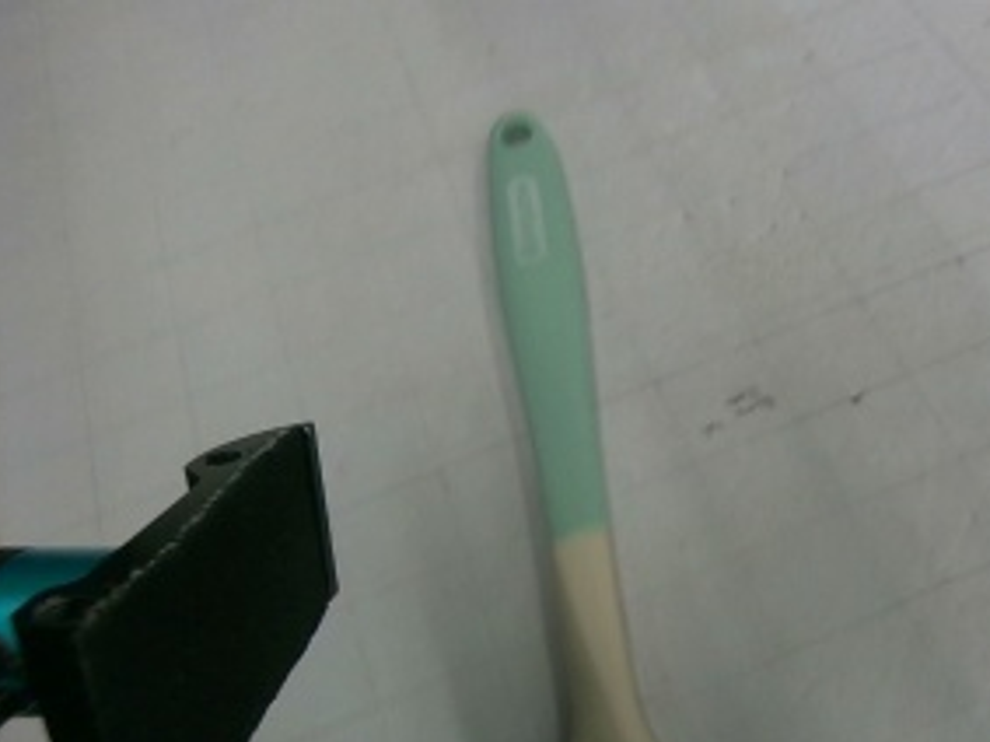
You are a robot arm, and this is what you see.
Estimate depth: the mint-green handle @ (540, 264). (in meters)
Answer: Depth: 0.172 meters.
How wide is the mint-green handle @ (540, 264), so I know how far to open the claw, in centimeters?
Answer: Around 1.7 centimeters across.
